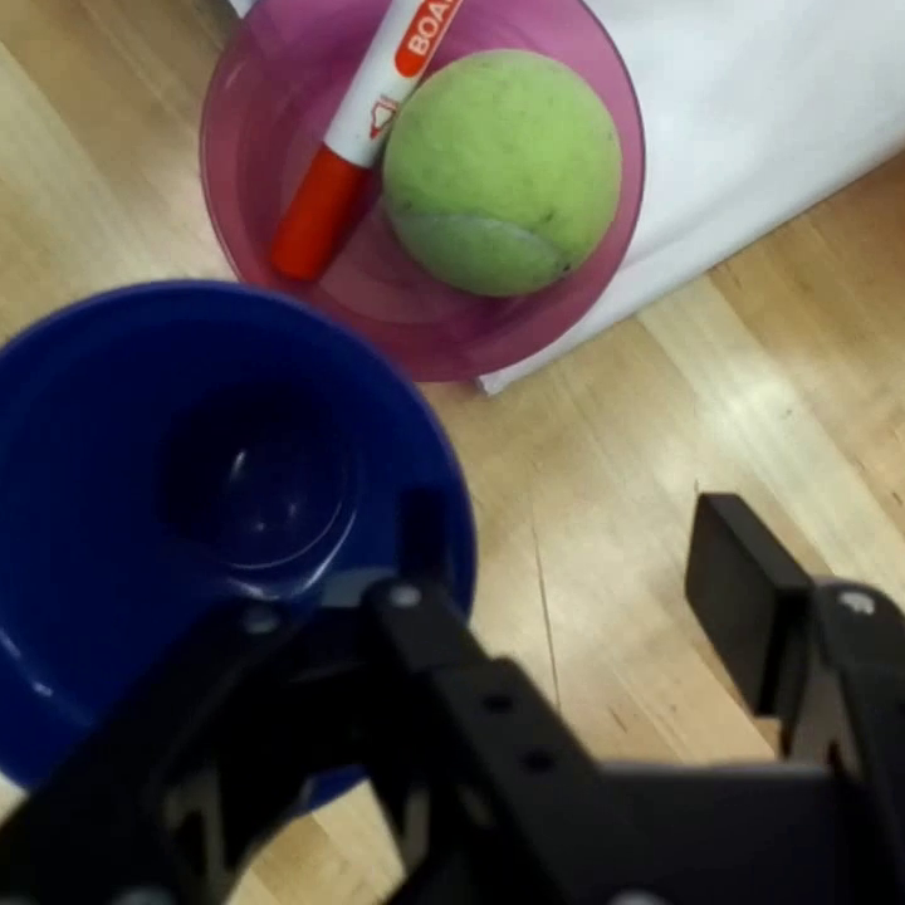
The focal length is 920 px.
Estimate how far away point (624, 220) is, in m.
0.251
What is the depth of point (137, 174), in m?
0.292
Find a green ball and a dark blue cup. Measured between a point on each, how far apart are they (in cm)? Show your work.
Green ball: pixel (504, 159), depth ≈ 22.8 cm
Dark blue cup: pixel (219, 454), depth ≈ 26.9 cm
Offset in the image plane ≈ 10.8 cm
Depth offset = 26.9 - 22.8 = 4.1 cm
Distance = sqrt(offset in the image plane^2 + depth offset^2) = sqrt(10.8^2 + 4.1^2) = 11.6 cm
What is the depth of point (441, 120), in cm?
23.3
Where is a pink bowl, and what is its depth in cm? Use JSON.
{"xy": [454, 334], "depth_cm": 26.4}
